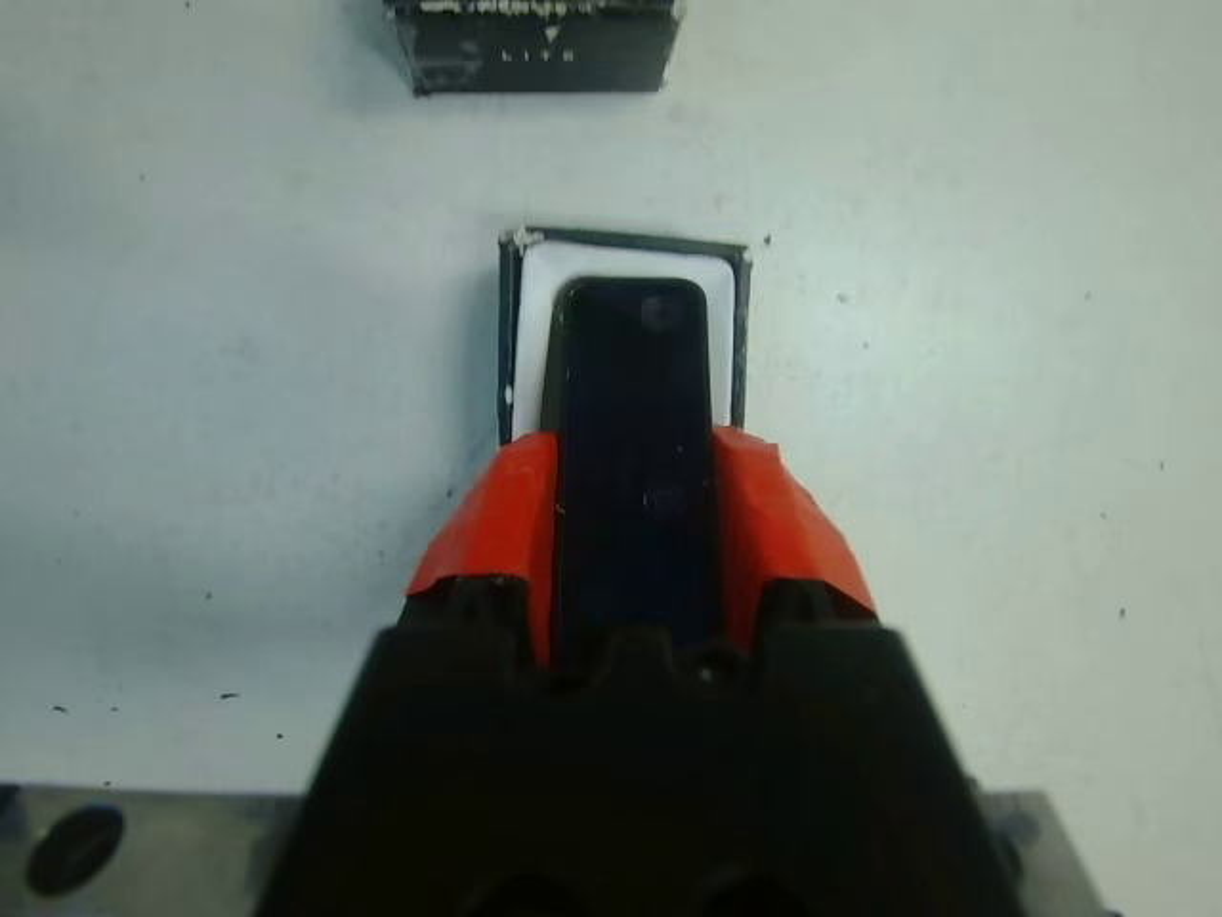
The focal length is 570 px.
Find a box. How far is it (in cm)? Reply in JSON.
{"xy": [510, 325], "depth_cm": 10.8}
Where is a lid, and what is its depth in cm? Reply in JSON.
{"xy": [529, 48], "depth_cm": 11.0}
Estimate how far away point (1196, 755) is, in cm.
16.6
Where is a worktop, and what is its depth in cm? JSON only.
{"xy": [991, 383], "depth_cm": 14.7}
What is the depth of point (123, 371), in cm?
12.0
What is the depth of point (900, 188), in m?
0.139
